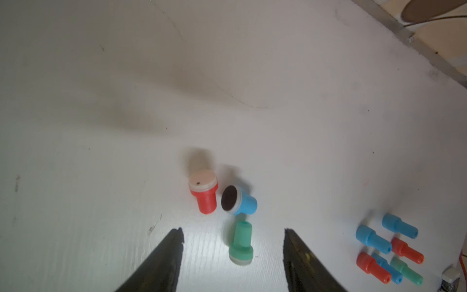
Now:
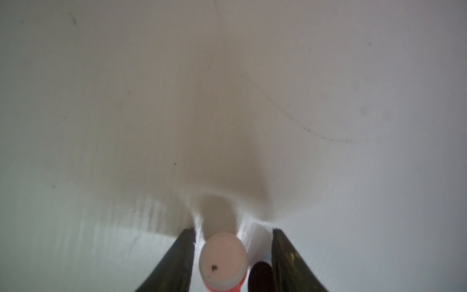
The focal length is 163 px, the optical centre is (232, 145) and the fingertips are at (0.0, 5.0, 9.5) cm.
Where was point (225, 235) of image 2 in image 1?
[203, 169]
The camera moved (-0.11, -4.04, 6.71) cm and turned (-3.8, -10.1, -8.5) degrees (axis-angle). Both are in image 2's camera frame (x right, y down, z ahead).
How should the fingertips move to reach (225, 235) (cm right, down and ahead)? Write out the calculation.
Same point in image 1: (203, 169)
Lens distortion: small
With the camera's turn undone = (203, 169) rotated by (3.8, 10.1, 8.5) degrees = (230, 155)
Shift in y = 155 - 235 = -80 px
Pixels from centre = 155 - 145 = 10 px
Depth = (focal length × move down - pixels from centre × move ahead) / shift = (163 × (-4.04) - 10 × 6.71) / (-80) = (-658.52 - 67.1) / (-80) = -725.62 / (-80) = 9.1 cm
Right of the camera ≈ -0.4 cm
Down from the camera ≈ 4.7 cm
From the fingertips = (right, down, depth) - fingertips = (-0.4, 4.7, 9.1) - (0.0, 5.0, 9.5) = (-0.4, -0.3, -0.4) cm
Between the fingers? yes
